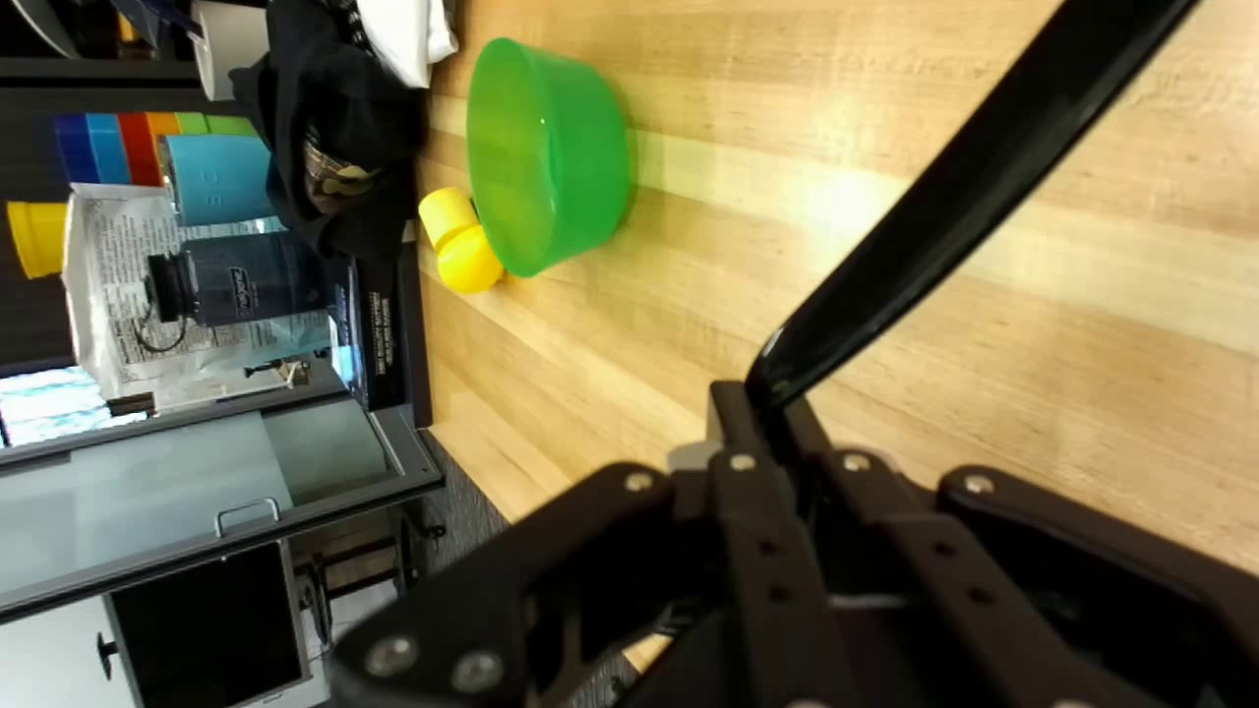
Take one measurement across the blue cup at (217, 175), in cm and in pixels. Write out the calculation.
Actual span ~ 8.2 cm
Opposite edges: (213, 134), (222, 223)
Span in pixels = sqrt((222 - 213)**2 + (223 - 134)**2) = 89 px
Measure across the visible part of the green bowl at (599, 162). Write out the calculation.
Actual span ~ 10.3 cm
Opposite edges: (552, 53), (552, 265)
Span in pixels = 265 - 53 = 212 px
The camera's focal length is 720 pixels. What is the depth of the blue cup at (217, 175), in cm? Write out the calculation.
Depth = focal length * actual span / span in pixels = 720 * 8.2 / 89 = 66.3 cm
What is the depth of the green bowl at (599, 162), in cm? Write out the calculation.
Depth = focal length * actual span / span in pixels = 720 * 10.3 / 212 = 35.0 cm
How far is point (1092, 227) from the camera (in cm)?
20.1
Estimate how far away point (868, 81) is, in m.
0.249
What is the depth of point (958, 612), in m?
0.084
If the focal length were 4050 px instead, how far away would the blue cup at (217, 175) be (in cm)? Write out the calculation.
Depth = focal length * actual span / span in pixels = 4050 * 8.2 / 89 = 373.1 cm
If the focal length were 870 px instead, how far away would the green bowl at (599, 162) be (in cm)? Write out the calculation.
Depth = focal length * actual span / span in pixels = 870 * 10.3 / 212 = 42.3 cm
